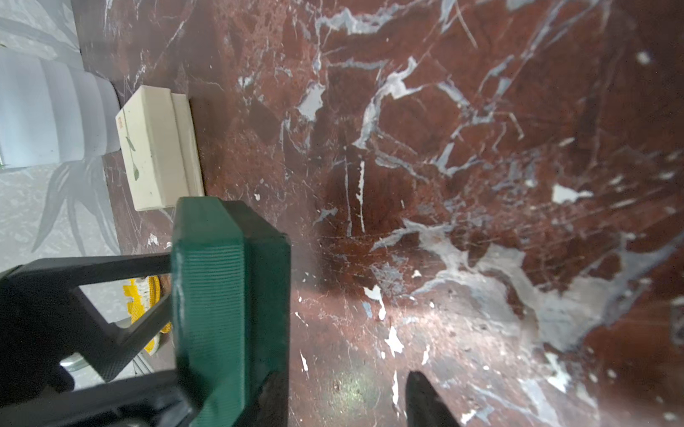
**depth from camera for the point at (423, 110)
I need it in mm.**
~116mm

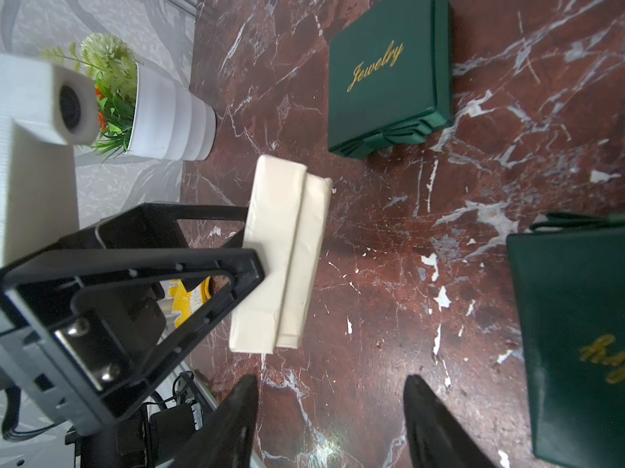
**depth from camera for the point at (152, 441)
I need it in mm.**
~376mm

